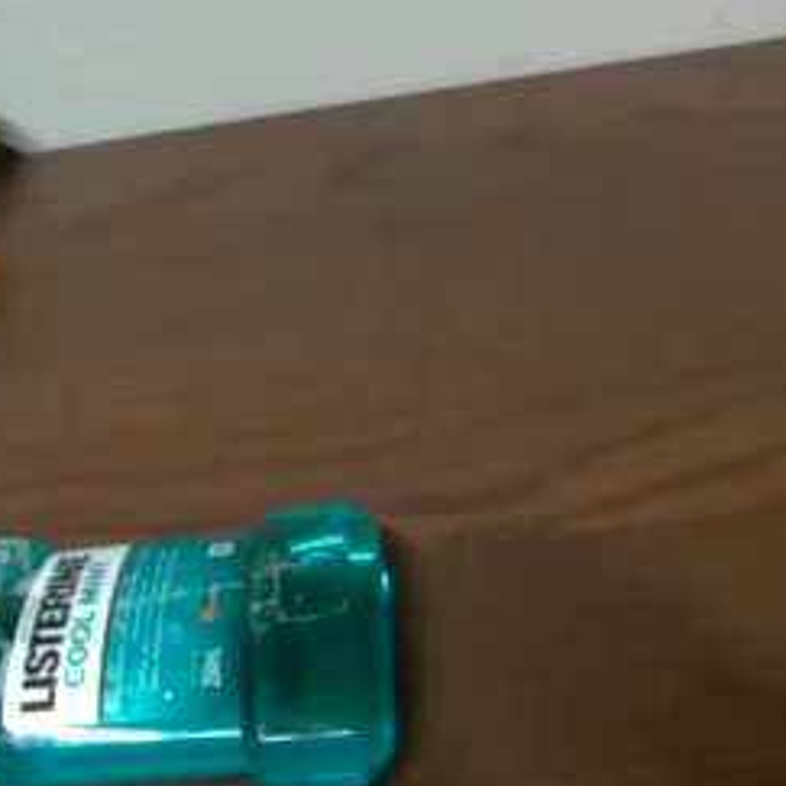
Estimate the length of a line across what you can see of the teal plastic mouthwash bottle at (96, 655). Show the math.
Actual span ≈ 5.9 cm
Opposite edges: (91, 548), (104, 784)
Span in pixels = √((104 − 91)² + (784 − 548)²) = 236 px
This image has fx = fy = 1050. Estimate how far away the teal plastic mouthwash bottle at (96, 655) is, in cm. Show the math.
Distance from the camera = focal length × actual span / span in pixels = 1050 × 5.9 / 236 = 26.2 cm
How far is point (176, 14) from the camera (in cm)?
57.4
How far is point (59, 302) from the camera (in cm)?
47.3
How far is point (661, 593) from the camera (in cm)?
28.8
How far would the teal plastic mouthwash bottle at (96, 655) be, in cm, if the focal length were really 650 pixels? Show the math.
Distance from the camera = focal length × actual span / span in pixels = 650 × 5.9 / 236 = 16.3 cm
